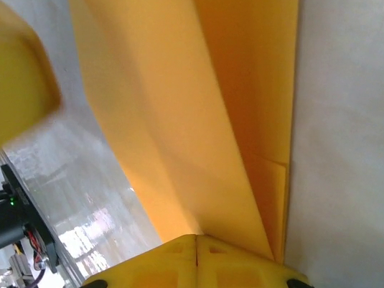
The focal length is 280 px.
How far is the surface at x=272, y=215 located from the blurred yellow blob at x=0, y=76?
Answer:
60 mm
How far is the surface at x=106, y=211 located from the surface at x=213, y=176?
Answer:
101 mm
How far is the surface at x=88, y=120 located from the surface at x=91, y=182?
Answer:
43 mm
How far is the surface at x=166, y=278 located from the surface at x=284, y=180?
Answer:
39 mm
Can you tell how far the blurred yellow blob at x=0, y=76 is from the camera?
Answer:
It's 44 mm away.
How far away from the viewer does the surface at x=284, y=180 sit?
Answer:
60 mm from the camera.
